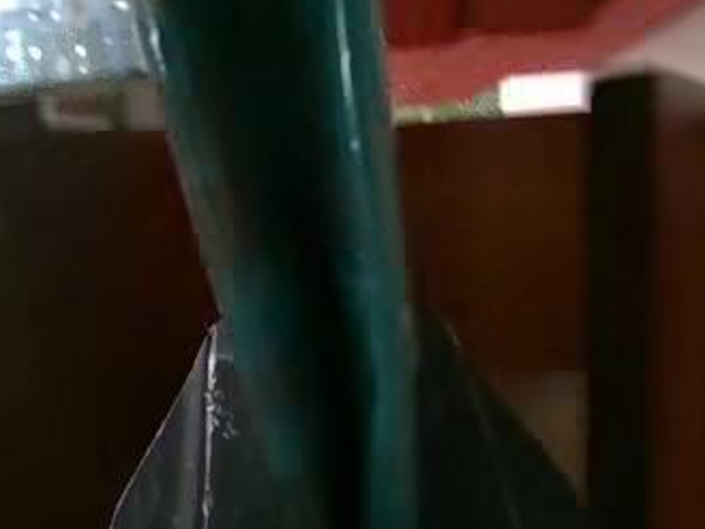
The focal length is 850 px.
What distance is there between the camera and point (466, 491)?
0.069 meters

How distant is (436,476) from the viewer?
0.229 ft

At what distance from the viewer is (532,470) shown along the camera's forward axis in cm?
7.2

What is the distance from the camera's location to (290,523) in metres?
0.064

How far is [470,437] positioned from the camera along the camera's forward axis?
73mm

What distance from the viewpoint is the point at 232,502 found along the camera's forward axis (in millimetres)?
66
